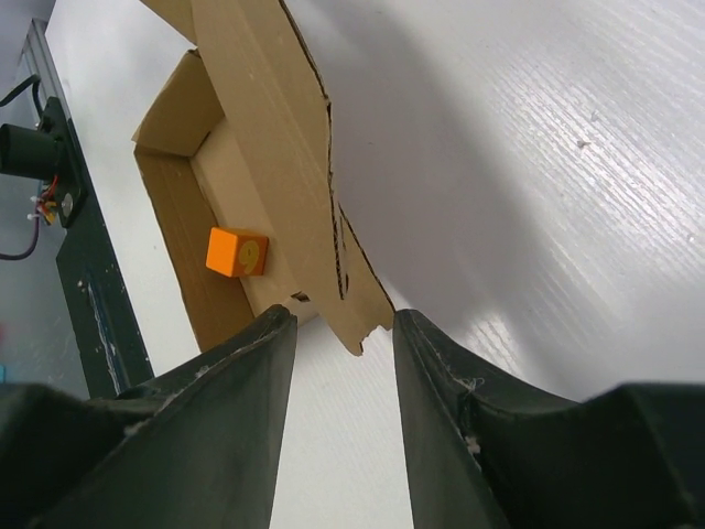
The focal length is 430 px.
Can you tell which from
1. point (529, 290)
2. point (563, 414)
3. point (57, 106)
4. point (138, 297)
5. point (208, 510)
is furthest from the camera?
point (57, 106)

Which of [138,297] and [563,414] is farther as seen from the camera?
[138,297]

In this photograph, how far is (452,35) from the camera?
23.0 centimetres

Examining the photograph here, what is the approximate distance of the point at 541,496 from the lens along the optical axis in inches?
1.81

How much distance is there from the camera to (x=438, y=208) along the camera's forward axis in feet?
0.756

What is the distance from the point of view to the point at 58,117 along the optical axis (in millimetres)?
572

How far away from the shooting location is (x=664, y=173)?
0.170 metres

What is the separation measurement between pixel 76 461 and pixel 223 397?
0.115 ft

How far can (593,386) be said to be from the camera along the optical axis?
182 millimetres

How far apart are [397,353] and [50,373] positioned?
0.605m

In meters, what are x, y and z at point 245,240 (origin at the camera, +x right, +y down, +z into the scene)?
(-0.070, -0.014, 0.291)

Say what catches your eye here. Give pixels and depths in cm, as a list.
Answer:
- cube [236, 251]: 28.7 cm

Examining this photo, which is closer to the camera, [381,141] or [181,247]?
[381,141]

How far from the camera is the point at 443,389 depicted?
0.078 m

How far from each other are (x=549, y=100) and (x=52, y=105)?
25.51 inches

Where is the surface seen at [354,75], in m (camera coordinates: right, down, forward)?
(0.003, -0.116, 0.270)

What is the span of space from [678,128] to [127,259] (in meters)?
0.460

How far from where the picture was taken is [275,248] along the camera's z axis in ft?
1.005
